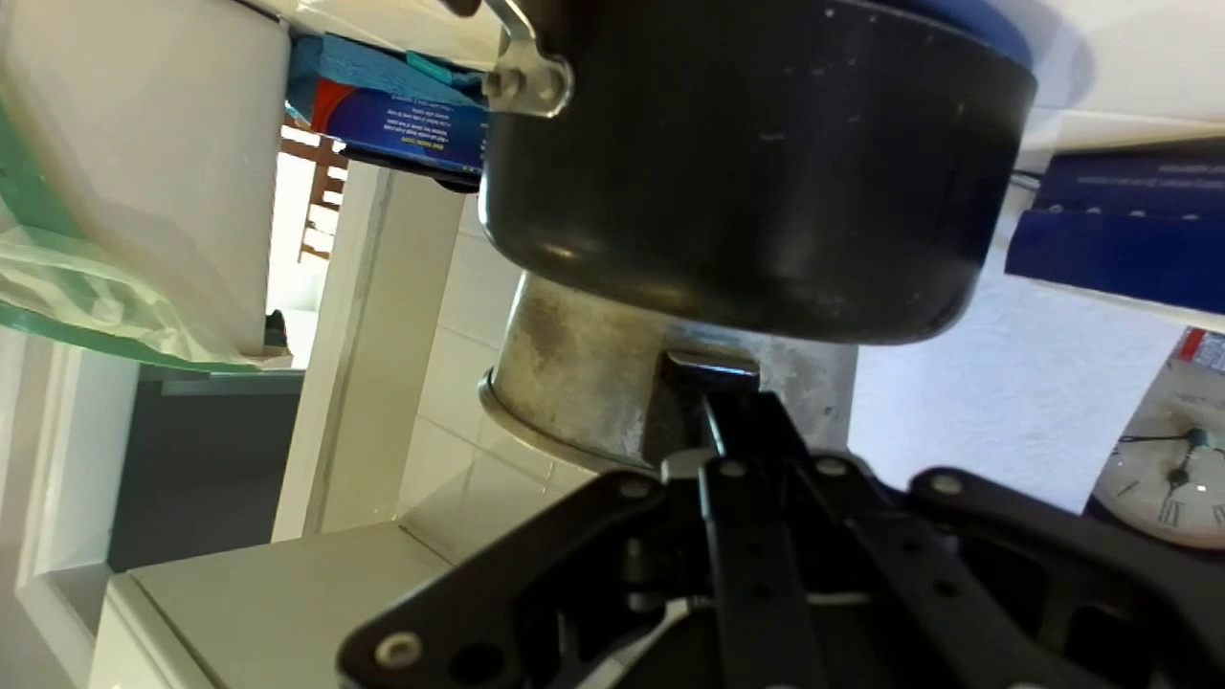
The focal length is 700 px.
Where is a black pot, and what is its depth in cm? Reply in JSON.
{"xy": [754, 188], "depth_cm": 18.3}
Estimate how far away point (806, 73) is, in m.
0.179
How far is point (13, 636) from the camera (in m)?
1.802
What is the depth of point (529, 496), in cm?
75.8
